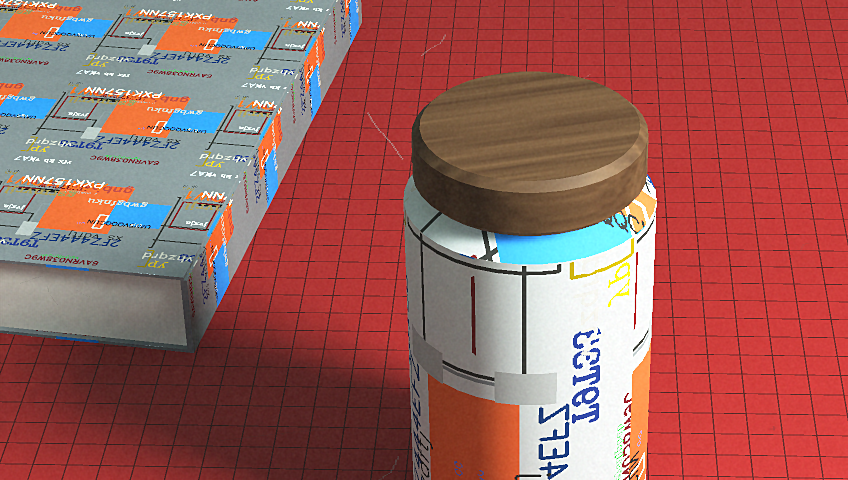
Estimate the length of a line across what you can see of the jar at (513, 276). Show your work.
True size ≈ 6.0 cm
Edges: (406, 276), (653, 276)
Size in pixels = 653 - 406 = 247 px
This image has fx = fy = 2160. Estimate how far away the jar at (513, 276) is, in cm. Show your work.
Depth = focal length · true size / size in pixels = 2160 · 6.0 / 247 = 52.5 cm
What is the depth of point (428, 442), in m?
0.55
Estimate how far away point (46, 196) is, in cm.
66.9
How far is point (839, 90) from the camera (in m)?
0.77
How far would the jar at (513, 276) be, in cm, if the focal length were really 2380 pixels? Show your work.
Depth = focal length · true size / size in pixels = 2380 · 6.0 / 247 = 57.8 cm
